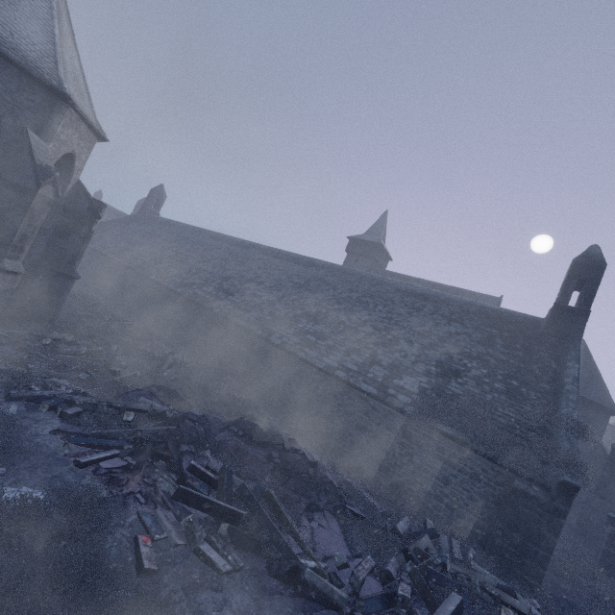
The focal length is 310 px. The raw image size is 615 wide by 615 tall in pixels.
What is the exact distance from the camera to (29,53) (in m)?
8.61

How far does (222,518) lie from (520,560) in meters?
8.16

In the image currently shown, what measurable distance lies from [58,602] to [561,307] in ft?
59.3

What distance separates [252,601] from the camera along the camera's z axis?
15.6ft

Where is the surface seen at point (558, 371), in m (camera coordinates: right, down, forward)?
(9.78, 2.49, 11.97)

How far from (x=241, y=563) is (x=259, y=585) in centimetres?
45

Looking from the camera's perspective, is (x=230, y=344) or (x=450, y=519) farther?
(x=230, y=344)

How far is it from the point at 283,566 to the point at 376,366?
328 inches

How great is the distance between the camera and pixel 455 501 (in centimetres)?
955

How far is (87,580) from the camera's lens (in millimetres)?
3748

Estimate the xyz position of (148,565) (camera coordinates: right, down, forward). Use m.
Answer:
(-2.30, 3.73, 4.45)

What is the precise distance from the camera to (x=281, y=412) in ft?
44.5

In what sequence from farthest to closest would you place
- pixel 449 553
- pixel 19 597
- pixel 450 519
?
1. pixel 450 519
2. pixel 449 553
3. pixel 19 597

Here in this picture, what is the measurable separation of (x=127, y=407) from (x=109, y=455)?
5.44 ft

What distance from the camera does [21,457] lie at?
216 inches

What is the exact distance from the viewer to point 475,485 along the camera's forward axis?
9.39 meters

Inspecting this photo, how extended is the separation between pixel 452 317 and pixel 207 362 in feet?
42.9

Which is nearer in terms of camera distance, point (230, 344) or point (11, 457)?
point (11, 457)

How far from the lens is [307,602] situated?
5.14m

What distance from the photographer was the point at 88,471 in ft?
19.1

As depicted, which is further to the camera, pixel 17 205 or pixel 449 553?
pixel 17 205

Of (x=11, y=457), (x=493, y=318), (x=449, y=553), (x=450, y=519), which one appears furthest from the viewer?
(x=493, y=318)

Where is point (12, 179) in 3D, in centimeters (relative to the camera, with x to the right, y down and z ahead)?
(-849, -369, 884)
